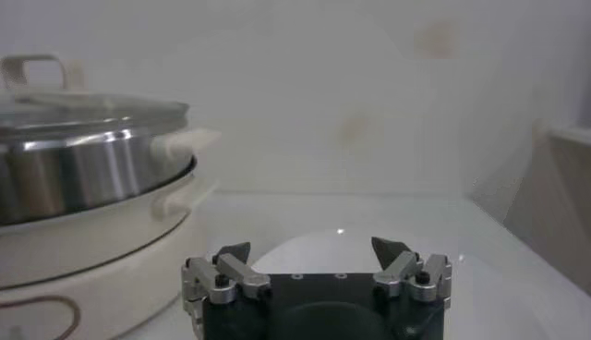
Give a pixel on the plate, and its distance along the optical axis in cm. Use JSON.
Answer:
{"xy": [323, 242], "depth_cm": 45.7}

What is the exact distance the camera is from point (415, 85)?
610mm

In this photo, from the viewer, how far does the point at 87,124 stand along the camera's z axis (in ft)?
0.817

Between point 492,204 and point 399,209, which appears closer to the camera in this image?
point 399,209

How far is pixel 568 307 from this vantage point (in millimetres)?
348

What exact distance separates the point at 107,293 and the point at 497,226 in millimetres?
585

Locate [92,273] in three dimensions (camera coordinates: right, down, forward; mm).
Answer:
(-185, 88, 271)

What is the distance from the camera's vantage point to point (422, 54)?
23.31 inches

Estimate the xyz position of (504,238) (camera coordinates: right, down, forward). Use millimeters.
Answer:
(337, 103, 491)

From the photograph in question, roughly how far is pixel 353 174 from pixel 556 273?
1.226 feet

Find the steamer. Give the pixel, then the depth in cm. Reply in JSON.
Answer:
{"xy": [89, 186], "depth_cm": 25.5}

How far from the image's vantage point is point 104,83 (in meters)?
0.654

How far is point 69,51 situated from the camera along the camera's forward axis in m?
0.640

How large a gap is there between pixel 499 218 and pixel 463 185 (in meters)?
0.120

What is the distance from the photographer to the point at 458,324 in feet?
1.043

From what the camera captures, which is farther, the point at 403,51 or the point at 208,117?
the point at 208,117

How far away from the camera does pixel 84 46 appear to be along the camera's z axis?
63.5 centimetres

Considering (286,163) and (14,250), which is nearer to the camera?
(14,250)

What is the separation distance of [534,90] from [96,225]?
2.479 feet
